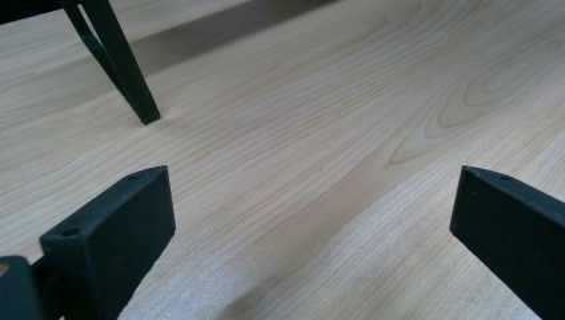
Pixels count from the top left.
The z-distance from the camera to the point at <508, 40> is 204 mm.
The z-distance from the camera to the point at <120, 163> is 150 mm.
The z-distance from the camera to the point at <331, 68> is 199 mm.
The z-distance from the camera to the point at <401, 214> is 114 mm.
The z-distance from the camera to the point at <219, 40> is 251 mm.
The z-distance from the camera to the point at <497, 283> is 94 mm.
